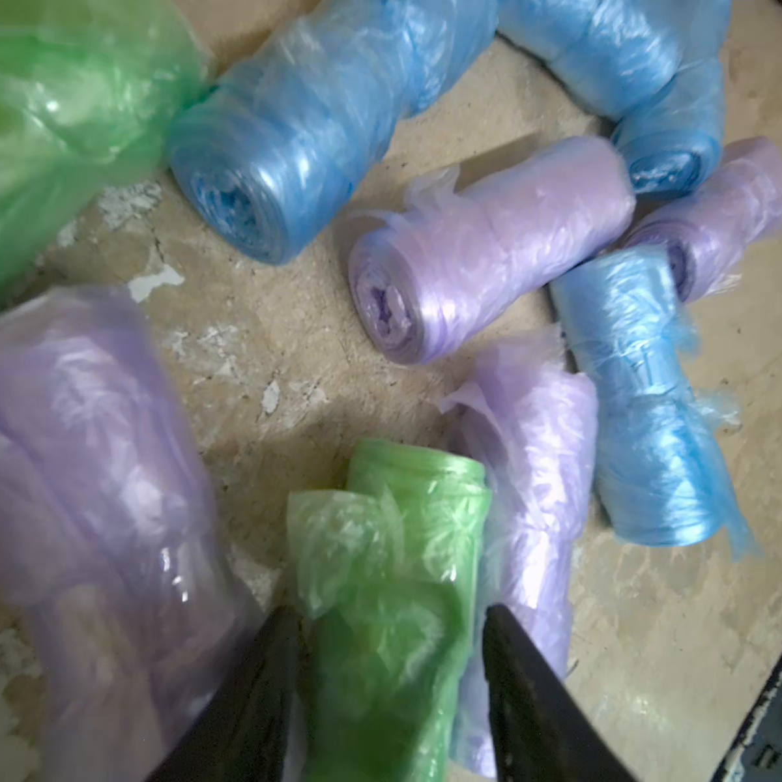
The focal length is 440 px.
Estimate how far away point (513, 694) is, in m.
0.075
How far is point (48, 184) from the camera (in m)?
0.082
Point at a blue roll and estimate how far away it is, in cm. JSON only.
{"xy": [276, 150], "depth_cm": 9.0}
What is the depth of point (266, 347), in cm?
11.9
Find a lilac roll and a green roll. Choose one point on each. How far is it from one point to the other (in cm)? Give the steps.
Lilac roll: at (476, 246), depth: about 11.5 cm
Green roll: at (389, 539), depth: about 9.7 cm
Difference across the image: about 7.0 cm
Depth difference = 11.5 - 9.7 = 1.8 cm
Straight-line distance = sqrt(difference across the image^2 + depth difference^2) = sqrt(7.0^2 + 1.8^2) = 7.2 cm
